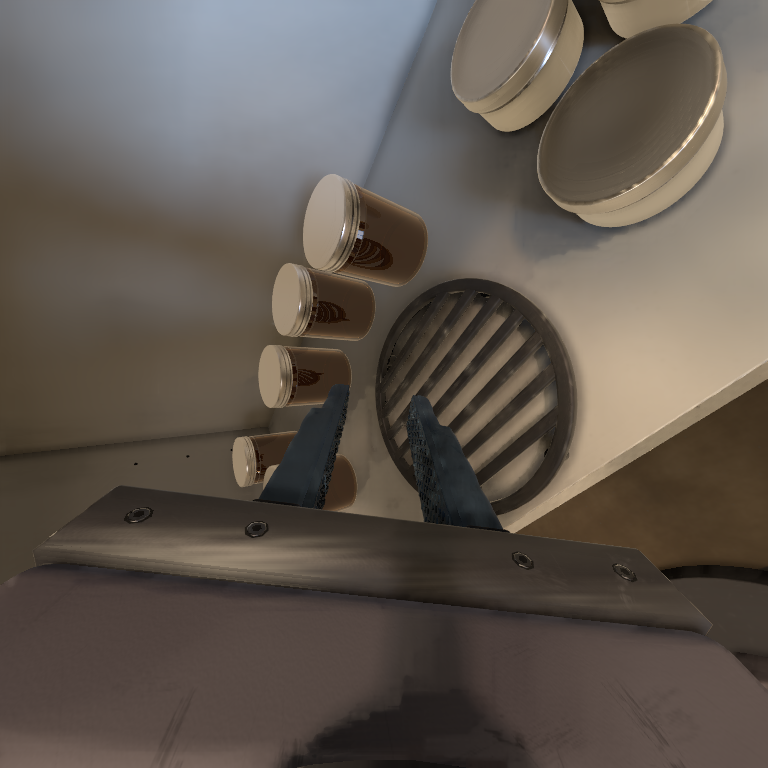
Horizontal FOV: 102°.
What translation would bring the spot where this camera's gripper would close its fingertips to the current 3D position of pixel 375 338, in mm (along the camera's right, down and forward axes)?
(-6, -64, 130)

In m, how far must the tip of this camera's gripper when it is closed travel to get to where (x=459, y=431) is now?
0.085

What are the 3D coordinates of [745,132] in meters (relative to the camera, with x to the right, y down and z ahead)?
(0.158, -0.110, 0.136)

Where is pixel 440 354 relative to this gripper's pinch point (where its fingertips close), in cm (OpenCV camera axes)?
(5.2, -4.1, 6.2)

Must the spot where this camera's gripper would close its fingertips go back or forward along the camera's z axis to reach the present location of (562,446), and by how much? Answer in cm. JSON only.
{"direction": "back", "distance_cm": 2.8}

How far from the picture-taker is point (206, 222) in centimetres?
30.6

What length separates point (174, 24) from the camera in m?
0.212

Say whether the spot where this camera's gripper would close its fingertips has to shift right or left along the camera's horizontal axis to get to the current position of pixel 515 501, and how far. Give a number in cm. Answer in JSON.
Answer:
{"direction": "right", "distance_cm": 8.8}

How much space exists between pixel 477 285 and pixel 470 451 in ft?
0.389

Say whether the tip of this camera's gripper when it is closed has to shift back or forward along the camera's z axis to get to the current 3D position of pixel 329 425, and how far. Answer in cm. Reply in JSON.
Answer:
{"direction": "back", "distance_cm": 6.7}

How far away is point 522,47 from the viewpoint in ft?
0.550

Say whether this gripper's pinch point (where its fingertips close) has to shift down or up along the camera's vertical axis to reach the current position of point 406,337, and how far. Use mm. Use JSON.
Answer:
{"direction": "up", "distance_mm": 60}

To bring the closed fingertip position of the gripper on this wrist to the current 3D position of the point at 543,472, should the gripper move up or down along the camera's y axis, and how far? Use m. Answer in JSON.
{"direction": "down", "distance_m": 0.038}

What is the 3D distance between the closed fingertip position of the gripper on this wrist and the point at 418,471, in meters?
0.066

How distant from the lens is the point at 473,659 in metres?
0.048

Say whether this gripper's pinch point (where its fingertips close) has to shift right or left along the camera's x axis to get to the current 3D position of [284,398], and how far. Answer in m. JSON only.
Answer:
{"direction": "left", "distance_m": 0.100}

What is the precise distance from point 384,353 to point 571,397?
16.6 cm

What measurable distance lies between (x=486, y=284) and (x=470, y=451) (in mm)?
118

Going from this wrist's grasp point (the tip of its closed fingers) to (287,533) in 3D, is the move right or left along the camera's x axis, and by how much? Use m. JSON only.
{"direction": "left", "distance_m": 0.017}

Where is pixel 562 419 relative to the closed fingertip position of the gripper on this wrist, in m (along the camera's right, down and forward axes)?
(0.106, 0.005, -0.029)
